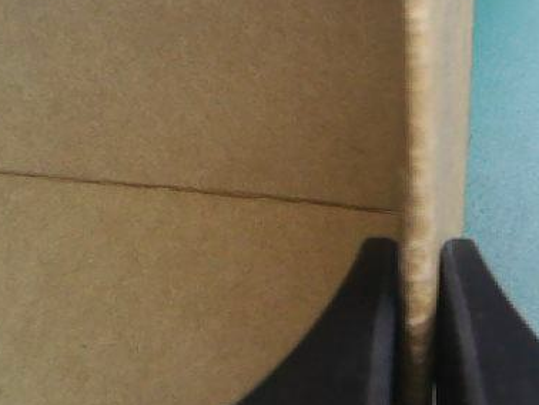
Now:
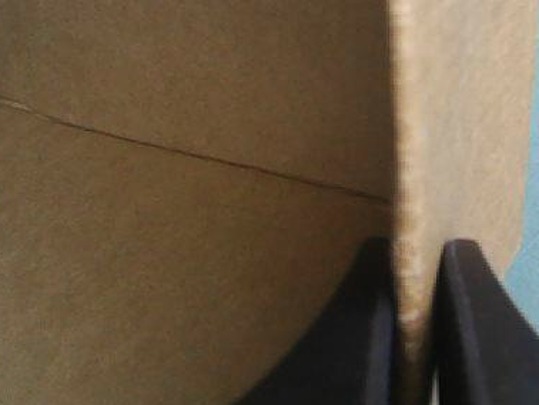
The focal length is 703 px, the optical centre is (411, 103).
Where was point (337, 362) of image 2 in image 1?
on the gripper
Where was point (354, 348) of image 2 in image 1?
on the gripper
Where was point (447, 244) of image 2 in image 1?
on the gripper
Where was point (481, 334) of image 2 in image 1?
on the gripper
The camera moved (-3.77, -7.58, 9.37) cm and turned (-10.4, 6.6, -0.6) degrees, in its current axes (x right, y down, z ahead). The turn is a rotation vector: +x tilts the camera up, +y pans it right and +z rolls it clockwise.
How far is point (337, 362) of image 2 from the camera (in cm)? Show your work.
In image 1: it moves with the camera, so can't triangulate
Depth ~ 8.0 cm
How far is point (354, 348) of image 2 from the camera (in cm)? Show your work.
In image 1: it moves with the camera, so can't triangulate
Depth ~ 8.3 cm
